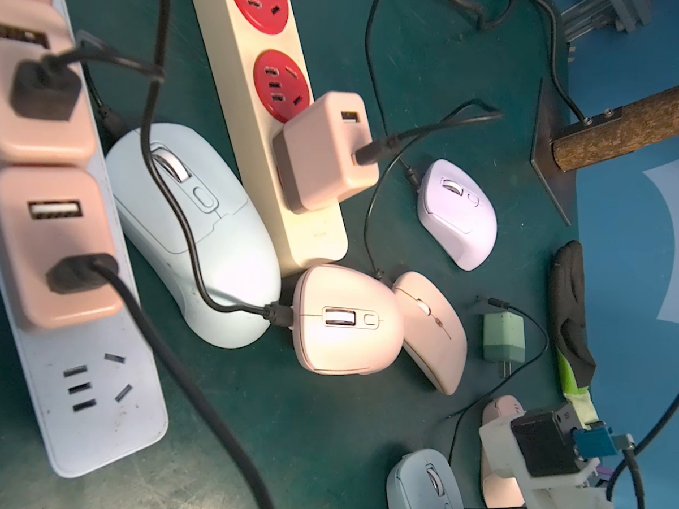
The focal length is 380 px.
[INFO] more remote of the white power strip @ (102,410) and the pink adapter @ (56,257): The white power strip.
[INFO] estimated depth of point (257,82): 205 millimetres.
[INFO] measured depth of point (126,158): 157 millimetres.
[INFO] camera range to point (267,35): 215 millimetres.
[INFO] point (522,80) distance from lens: 537 millimetres.
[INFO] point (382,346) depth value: 225 millimetres.
